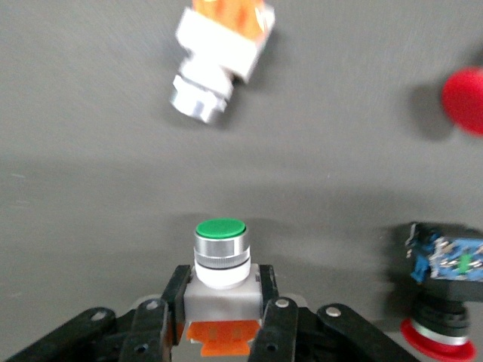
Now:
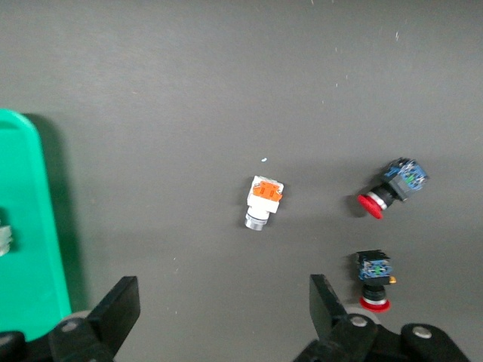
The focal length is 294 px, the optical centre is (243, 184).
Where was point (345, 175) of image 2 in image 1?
[422, 30]
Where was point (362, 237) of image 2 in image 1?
[430, 191]
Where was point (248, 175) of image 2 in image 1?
out of view
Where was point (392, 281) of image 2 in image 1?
out of view
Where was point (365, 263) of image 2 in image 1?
[440, 244]
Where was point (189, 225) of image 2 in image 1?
[55, 101]
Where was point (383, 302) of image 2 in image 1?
[462, 341]
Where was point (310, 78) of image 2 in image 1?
out of view
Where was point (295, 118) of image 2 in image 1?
out of view
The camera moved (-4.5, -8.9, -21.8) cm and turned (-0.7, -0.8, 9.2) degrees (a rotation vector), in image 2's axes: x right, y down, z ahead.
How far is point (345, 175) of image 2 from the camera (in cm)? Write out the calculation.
Match in image 1: (422, 30)
Lens distortion: small
Without the rotation = (422, 30) rotated by (0.7, 0.8, -9.2) degrees = (401, -3)
Parallax in y = -3 − 175 = -178 px
Pixels from centre = -3 − 184 = -187 px
Depth = (focal length × move down − pixels from centre × move ahead) / parallax = (294 × (-8.9) − (-187) × (-21.8)) / (-178) = (-2616.6 − 4076.6) / (-178) = -6693.2 / (-178) = 37.6 cm
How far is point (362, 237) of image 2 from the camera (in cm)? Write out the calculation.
Match in image 1: (430, 191)
Lens distortion: small
Without the rotation = (430, 191) rotated by (0.7, 0.8, -9.2) degrees = (434, 157)
Parallax in y = 157 − 237 = -80 px
Pixels from centre = 157 − 184 = -27 px
Depth = (focal length × move down − pixels from centre × move ahead) / parallax = (294 × (-8.9) − (-27) × (-21.8)) / (-80) = (-2616.6 − 588.6) / (-80) = -3205.2 / (-80) = 40.1 cm
